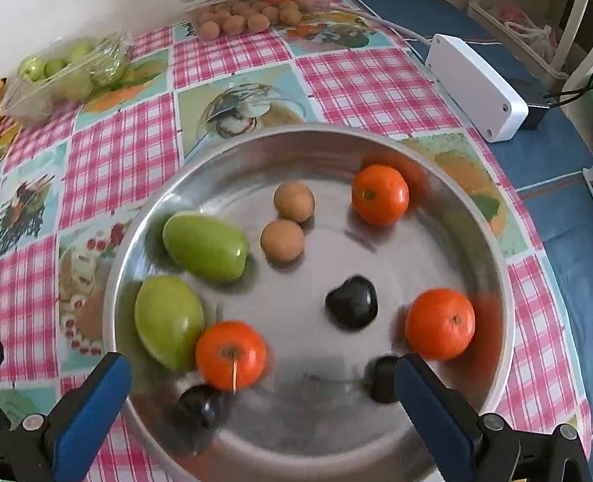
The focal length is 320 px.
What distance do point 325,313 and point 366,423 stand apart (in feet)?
0.224

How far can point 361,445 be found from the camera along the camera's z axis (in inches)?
5.64

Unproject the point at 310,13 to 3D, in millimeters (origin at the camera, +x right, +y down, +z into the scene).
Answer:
(27, -287, 320)

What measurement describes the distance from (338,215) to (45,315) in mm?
234

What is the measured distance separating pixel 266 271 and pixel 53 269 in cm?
17.6

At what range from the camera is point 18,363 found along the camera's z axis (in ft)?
0.534

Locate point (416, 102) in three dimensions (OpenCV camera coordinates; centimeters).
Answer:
(11.1, -12.6, 25.0)

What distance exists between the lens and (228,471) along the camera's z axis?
0.416ft

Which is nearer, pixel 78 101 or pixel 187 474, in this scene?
pixel 187 474

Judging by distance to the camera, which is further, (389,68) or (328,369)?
(389,68)

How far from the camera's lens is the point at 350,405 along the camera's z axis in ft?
0.508

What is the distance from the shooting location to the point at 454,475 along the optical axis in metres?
0.058

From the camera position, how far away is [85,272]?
0.638 ft

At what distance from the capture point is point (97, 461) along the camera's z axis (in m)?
0.136

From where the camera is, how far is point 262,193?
0.686ft

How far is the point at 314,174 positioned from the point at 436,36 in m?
0.203

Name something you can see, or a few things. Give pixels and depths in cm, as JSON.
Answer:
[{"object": "white power adapter", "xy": [475, 86], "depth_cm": 22.0}, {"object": "steel bowl", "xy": [474, 234], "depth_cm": 16.5}]

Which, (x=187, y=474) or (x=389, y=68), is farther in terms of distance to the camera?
(x=389, y=68)
